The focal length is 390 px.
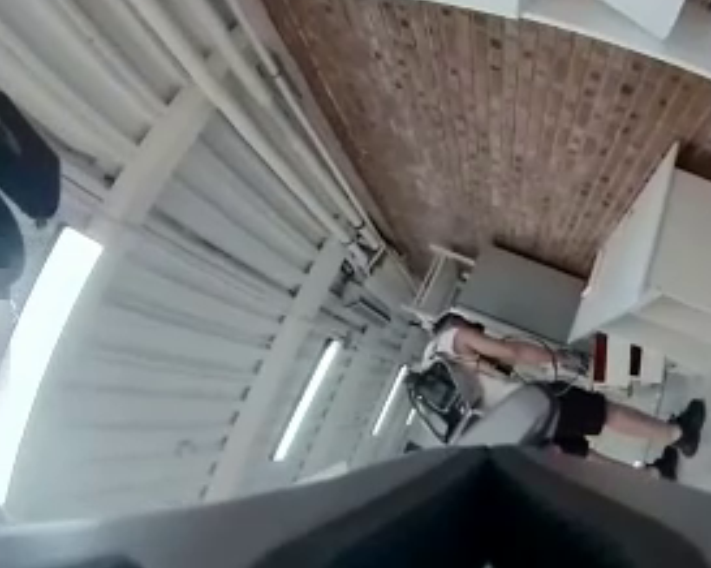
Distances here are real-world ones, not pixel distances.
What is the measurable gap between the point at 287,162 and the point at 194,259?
780 mm

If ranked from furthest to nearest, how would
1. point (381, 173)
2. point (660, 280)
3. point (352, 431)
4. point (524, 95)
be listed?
point (352, 431) → point (381, 173) → point (524, 95) → point (660, 280)

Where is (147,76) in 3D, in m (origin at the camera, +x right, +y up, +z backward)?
(-1.043, 0.936, -1.758)

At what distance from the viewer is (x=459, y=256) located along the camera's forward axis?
320.3cm

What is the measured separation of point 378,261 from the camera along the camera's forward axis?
3787 millimetres

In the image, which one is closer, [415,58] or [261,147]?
[415,58]

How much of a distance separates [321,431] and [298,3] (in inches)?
168.23

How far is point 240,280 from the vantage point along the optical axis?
2.803 m

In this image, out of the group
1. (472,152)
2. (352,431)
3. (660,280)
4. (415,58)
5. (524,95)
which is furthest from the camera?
(352,431)

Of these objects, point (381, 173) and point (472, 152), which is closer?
point (472, 152)

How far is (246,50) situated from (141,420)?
224.9cm

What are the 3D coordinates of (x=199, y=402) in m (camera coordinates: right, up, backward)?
(-1.169, -0.859, -2.962)

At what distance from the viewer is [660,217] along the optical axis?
94.5cm

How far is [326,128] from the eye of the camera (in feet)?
7.794

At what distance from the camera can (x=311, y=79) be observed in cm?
199.8

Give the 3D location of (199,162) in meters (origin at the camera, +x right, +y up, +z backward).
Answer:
(-0.891, 0.648, -2.198)

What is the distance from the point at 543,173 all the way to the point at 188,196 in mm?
1902

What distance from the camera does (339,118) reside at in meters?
2.230

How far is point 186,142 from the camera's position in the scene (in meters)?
1.865

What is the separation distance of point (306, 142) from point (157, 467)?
8.049ft

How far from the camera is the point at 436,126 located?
1.766m

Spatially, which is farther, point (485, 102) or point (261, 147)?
point (261, 147)

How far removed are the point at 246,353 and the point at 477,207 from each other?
2111mm
